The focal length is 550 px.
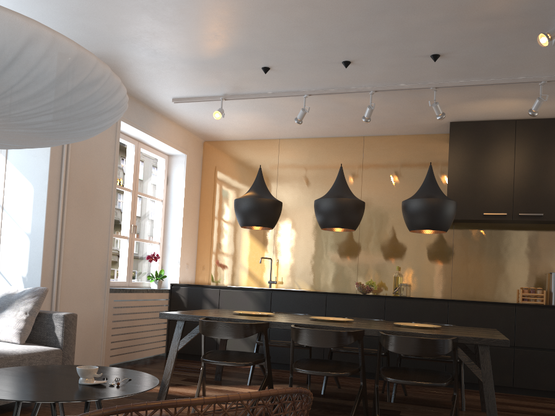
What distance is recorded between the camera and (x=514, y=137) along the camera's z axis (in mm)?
5770

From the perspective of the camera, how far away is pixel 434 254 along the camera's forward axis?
628 cm

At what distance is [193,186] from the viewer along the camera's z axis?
711 cm

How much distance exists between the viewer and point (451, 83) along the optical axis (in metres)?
4.91

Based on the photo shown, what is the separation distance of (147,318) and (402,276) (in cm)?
297

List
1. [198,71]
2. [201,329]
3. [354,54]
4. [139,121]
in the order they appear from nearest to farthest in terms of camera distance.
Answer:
1. [201,329]
2. [354,54]
3. [198,71]
4. [139,121]

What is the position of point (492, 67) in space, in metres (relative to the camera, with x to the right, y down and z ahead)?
(1.74, -1.13, 4.57)

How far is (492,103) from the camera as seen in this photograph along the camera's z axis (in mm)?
5374

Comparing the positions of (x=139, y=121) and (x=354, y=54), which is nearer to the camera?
(x=354, y=54)

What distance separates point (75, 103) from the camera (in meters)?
1.86

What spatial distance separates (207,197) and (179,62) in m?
2.70

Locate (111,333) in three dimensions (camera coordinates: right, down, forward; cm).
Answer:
(-165, 125, 535)

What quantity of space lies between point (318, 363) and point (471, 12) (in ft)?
8.41

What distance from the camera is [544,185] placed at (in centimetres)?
561

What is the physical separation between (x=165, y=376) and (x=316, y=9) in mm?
2848

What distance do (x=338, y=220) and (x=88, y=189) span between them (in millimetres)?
2366

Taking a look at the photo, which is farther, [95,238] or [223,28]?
[95,238]

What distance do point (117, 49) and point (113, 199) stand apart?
1.48 m

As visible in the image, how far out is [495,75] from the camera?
471 cm

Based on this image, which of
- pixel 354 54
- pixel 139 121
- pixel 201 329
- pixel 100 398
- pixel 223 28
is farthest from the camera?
pixel 139 121

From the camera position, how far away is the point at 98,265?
519cm

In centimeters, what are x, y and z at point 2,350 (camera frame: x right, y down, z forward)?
(-178, 92, 345)

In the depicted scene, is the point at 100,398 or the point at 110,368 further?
the point at 110,368
